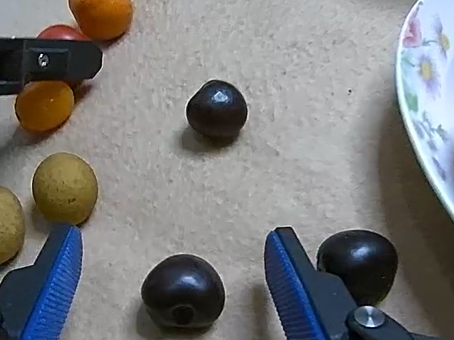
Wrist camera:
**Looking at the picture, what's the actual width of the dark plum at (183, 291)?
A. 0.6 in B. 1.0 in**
B

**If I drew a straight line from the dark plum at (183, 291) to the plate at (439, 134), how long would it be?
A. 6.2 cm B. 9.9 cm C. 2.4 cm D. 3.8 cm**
B

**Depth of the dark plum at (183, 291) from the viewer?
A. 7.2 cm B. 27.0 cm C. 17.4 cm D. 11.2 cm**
D

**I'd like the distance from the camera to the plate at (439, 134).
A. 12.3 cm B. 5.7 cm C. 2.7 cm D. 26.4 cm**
A

